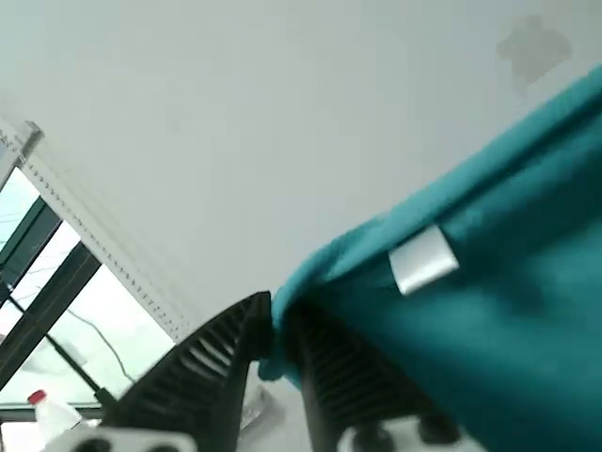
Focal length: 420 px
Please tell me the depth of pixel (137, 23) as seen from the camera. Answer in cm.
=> 65.4 cm
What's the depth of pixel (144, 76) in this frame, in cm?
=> 66.3 cm
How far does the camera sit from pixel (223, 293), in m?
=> 0.662 m
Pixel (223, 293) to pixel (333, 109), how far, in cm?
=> 32.2 cm
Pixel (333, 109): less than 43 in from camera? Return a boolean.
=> True
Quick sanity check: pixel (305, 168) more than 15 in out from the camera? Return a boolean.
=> True
